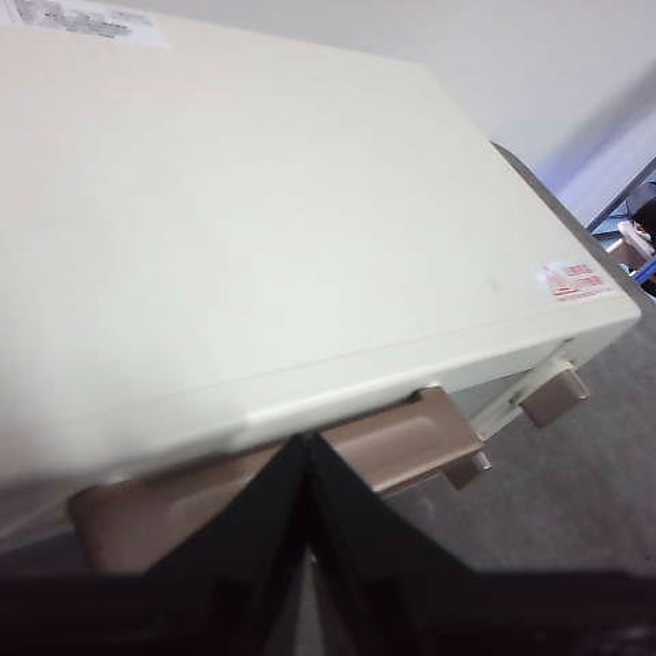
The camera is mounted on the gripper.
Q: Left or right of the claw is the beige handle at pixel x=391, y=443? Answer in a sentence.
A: The lateral correction needed for the beige handle at pixel x=391, y=443 is to the right.
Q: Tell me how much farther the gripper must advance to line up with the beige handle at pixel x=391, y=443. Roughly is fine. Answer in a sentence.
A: Moving straight along its axis, the tool tip reaches the level of the beige handle at pixel x=391, y=443 after 69 mm.
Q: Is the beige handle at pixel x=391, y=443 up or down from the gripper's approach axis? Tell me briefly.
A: Move down.
